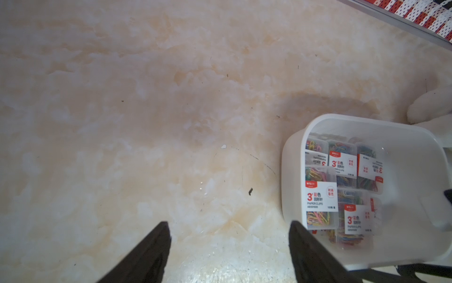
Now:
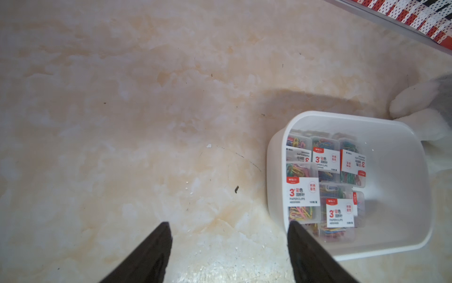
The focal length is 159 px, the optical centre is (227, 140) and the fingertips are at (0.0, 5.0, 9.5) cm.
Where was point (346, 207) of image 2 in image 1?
[364, 214]
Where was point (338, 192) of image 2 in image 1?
[355, 198]
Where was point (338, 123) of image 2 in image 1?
[356, 127]
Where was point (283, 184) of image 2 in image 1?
[301, 188]
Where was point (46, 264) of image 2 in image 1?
[63, 259]
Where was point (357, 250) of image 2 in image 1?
[376, 259]
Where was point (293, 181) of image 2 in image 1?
[311, 185]
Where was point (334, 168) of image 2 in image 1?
[350, 172]
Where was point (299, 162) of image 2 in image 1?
[316, 165]
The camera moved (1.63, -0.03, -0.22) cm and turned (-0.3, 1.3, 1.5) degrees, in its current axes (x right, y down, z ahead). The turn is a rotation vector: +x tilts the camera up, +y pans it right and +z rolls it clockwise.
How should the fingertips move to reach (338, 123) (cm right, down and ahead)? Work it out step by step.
Match in image 1: (356, 127)
Lens distortion: small
With the camera's turn undone = (356, 127) rotated by (0.3, -1.3, -1.5) degrees = (350, 123)
Disparity in x = 350 - 338 = 12 px
Pixels from centre = 350 - 227 = 123 px
Depth = (focal length * move right - pixels from centre * move ahead) / disparity = (159 * 1.63 - 123 * (-0.22)) / 12 = (259.17 - (-27.06)) / 12 = 286.23 / 12 = 23.9 cm
Right of the camera ≈ 16.7 cm
Down from the camera ≈ -2.3 cm
Offset = (right, down, depth) - fingertips = (16.7, -2.3, 23.9) - (0.0, 5.0, 9.5) = (16.7, -7.3, 14.4) cm
Between the fingers? no
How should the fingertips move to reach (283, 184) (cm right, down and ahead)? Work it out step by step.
Match in image 1: (301, 188)
Lens distortion: small
With the camera's turn undone = (301, 188) rotated by (0.3, -1.3, -1.5) degrees = (298, 185)
Disparity in x = 298 - 283 = 15 px
Pixels from centre = 298 - 227 = 71 px
Depth = (focal length * move right - pixels from centre * move ahead) / disparity = (159 * 1.63 - 71 * (-0.22)) / 15 = (259.17 - (-15.62)) / 15 = 274.79 / 15 = 18.3 cm
Right of the camera ≈ 6.4 cm
Down from the camera ≈ 4.7 cm
Offset = (right, down, depth) - fingertips = (6.4, 4.7, 18.3) - (0.0, 5.0, 9.5) = (6.4, -0.3, 8.8) cm
Between the fingers? no
